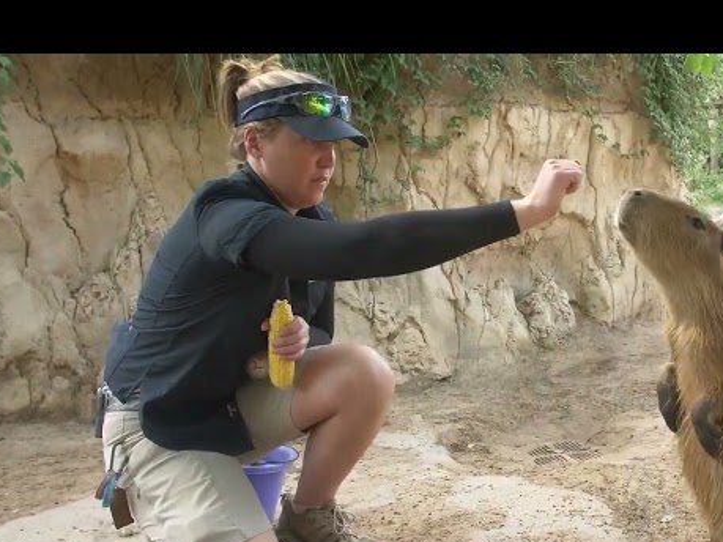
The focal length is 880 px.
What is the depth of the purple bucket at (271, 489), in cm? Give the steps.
Endpoints: (246, 465), (275, 522)
True size: about 23.4 cm
Apparent size = sqrt((275 - 246)^2 + (522 - 465)^2) = 64 px
Distance from the camera = focal length * true size / apparent size = 880 * 23.4 / 64 = 321.8 cm
